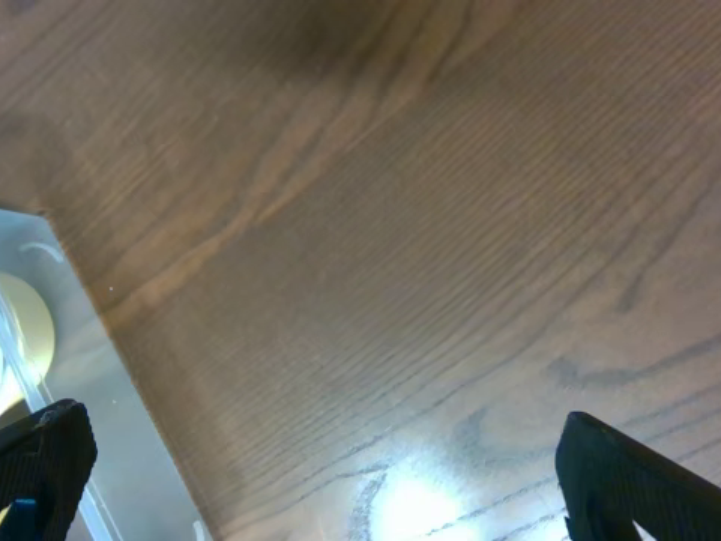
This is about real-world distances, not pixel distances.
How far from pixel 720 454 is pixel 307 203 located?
28.3cm

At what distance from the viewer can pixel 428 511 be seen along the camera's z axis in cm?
31.9

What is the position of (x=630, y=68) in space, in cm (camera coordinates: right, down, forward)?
(15.4, -11.6, 29.2)

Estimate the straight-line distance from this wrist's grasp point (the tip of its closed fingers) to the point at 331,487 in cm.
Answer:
25.9

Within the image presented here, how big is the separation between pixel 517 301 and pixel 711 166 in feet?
0.420

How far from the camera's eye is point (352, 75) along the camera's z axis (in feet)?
1.032

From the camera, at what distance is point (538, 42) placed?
0.298 m

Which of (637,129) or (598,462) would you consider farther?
(637,129)

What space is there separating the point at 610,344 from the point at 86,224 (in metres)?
0.363

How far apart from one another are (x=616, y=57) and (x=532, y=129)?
0.060 meters

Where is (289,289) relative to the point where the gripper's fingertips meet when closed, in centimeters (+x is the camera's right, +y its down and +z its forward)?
(-4.0, -2.2, 23.2)

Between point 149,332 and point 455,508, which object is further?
point 149,332

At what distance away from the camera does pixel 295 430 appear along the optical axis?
0.330m

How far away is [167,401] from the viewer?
342 mm

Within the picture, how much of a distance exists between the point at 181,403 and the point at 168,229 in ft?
0.412

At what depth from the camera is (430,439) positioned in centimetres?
31.7

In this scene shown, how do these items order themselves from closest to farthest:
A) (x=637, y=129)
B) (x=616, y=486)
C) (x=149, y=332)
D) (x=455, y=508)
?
(x=616, y=486)
(x=637, y=129)
(x=455, y=508)
(x=149, y=332)

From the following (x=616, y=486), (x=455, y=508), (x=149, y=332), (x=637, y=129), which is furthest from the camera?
(x=149, y=332)

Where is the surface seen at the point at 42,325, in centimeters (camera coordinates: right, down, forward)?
(-23.4, 4.0, 33.8)

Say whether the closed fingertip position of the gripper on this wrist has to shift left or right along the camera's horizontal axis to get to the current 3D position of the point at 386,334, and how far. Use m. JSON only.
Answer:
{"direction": "right", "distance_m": 0.025}

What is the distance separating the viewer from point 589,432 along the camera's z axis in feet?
0.285

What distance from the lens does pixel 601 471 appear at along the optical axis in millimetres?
83

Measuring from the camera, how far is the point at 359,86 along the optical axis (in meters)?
0.314

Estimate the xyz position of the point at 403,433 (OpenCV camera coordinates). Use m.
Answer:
(0.027, 0.105, 0.319)

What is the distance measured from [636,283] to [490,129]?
123 millimetres

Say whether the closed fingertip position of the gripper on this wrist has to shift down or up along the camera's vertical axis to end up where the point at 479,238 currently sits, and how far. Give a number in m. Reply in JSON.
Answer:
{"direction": "up", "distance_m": 0.054}
